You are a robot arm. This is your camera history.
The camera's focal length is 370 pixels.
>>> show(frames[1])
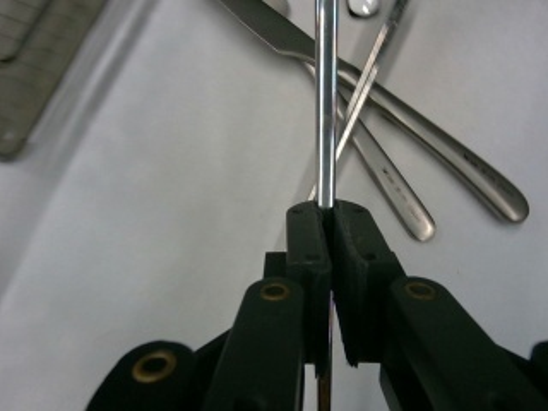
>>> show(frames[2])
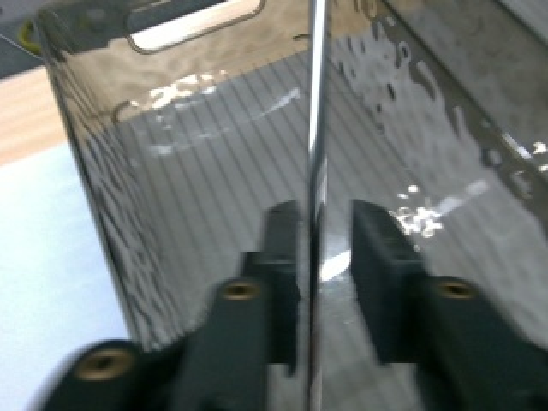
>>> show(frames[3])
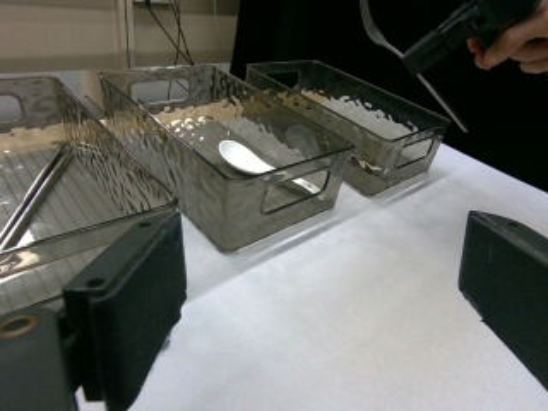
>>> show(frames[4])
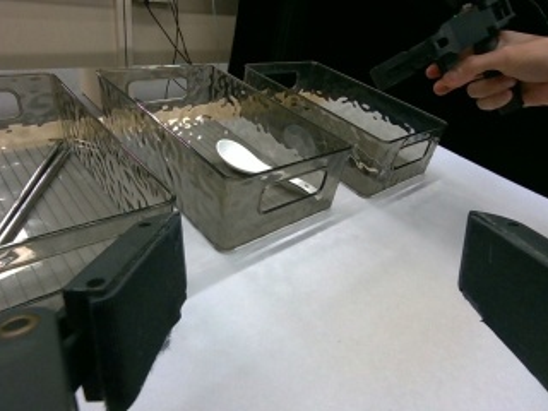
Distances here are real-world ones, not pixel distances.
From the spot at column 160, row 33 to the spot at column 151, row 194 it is 162.3 cm.
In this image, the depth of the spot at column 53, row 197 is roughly 34.7 cm.
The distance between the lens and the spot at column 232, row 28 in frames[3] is 189.0 cm.
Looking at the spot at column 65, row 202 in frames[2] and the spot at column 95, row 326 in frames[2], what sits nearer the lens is the spot at column 95, row 326 in frames[2].
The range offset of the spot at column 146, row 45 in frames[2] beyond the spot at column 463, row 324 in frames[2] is 16.6 cm.
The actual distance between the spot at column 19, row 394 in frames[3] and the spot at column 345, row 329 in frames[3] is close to 25.4 cm.
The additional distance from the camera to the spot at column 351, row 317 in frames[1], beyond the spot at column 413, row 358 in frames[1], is 2.1 cm.
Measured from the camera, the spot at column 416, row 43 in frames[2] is 16.5 cm away.
